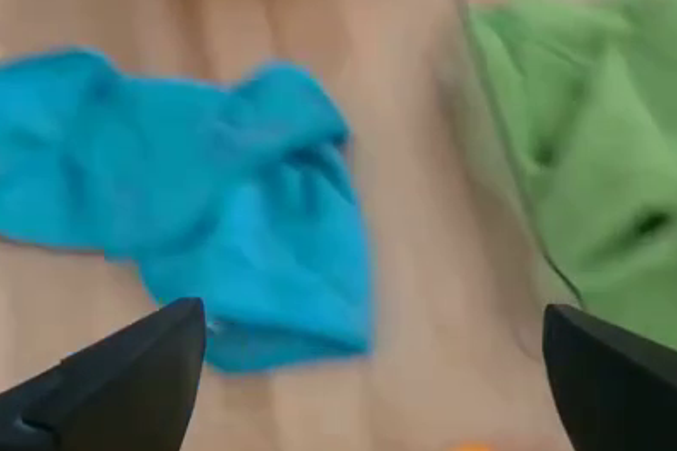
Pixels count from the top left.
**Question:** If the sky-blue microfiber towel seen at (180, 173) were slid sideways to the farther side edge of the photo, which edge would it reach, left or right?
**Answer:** right

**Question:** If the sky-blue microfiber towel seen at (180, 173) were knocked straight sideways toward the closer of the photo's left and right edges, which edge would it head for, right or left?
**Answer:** left

